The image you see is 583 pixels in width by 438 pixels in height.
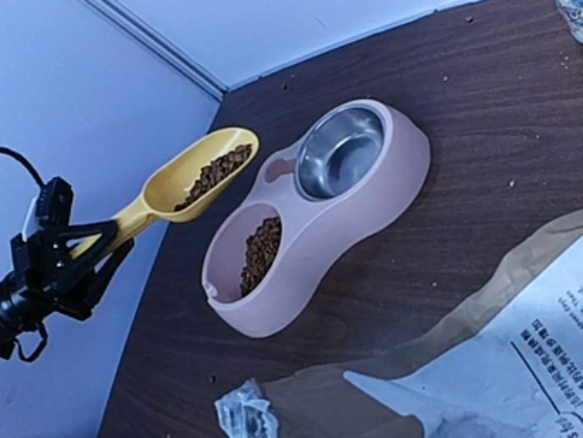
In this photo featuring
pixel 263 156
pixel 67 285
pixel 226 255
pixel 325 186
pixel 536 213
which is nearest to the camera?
pixel 536 213

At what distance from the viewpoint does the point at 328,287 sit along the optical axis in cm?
48.6

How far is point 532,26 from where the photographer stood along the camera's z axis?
46.0 cm

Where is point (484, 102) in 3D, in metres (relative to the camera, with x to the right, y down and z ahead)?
(0.195, -0.122, 0.458)

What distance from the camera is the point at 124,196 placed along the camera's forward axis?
82.0cm

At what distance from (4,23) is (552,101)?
0.81 m

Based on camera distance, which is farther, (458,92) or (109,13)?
(109,13)

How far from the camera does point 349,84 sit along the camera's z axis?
2.102 ft

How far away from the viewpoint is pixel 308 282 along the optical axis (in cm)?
49.1

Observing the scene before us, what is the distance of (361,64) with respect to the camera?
64.9 cm

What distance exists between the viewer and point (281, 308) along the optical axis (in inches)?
19.29

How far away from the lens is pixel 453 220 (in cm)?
41.8

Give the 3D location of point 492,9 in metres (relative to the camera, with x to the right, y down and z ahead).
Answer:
(0.240, -0.262, 0.517)

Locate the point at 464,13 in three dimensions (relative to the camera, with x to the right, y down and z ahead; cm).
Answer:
(21.4, -26.7, 55.0)

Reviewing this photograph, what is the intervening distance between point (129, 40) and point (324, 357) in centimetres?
70.8

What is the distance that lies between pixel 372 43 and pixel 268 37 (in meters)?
0.21

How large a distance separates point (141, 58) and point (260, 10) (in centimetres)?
27.0

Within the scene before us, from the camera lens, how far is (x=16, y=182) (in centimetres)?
68.9

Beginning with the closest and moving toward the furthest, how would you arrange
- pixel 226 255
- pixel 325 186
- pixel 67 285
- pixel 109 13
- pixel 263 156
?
pixel 67 285
pixel 325 186
pixel 226 255
pixel 263 156
pixel 109 13

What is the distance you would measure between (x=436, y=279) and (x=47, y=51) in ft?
2.39

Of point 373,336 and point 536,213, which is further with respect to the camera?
point 373,336

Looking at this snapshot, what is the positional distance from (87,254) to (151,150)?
485 millimetres

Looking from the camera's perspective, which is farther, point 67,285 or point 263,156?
point 263,156
